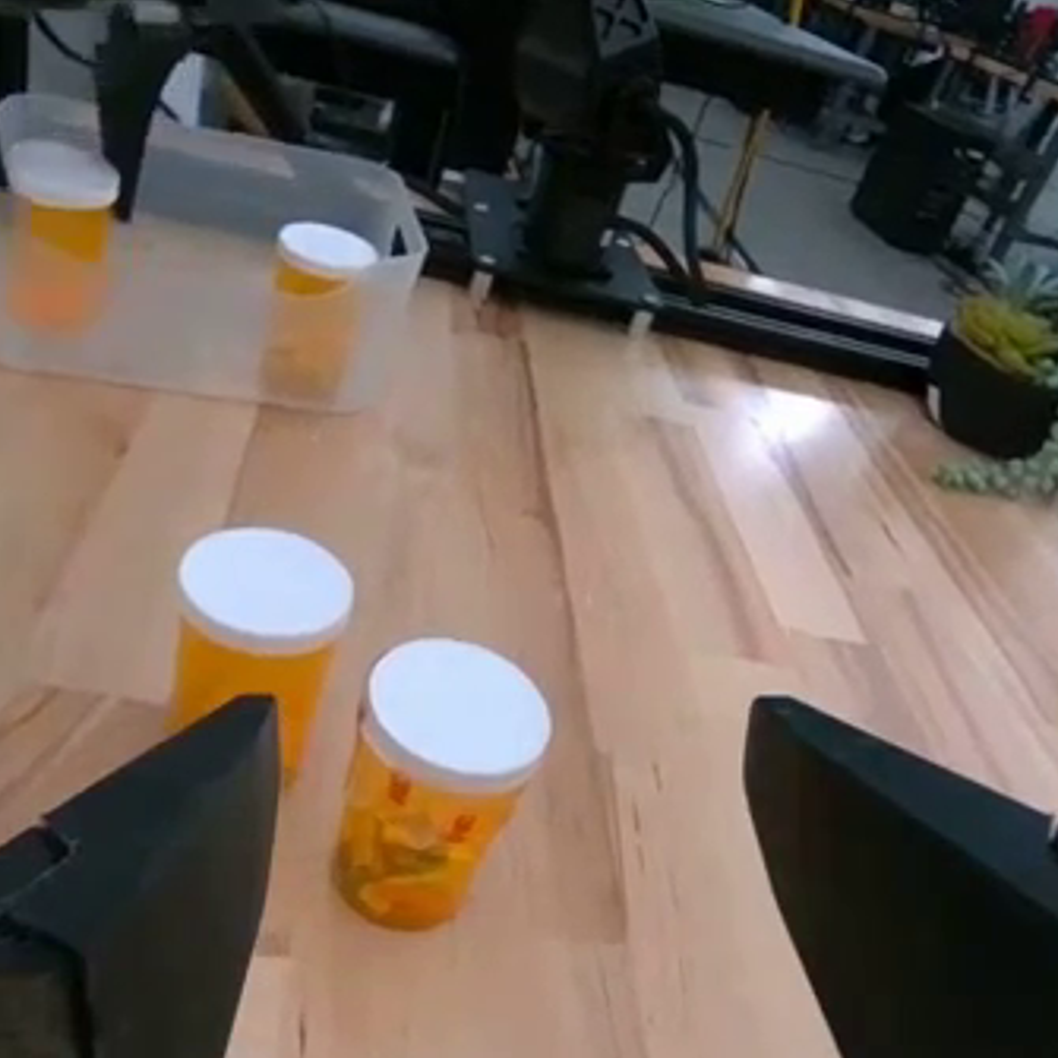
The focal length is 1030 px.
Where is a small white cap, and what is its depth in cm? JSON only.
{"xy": [333, 254], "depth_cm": 44.8}
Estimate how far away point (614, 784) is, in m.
0.332
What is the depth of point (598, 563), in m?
0.435
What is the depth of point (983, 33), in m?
4.333
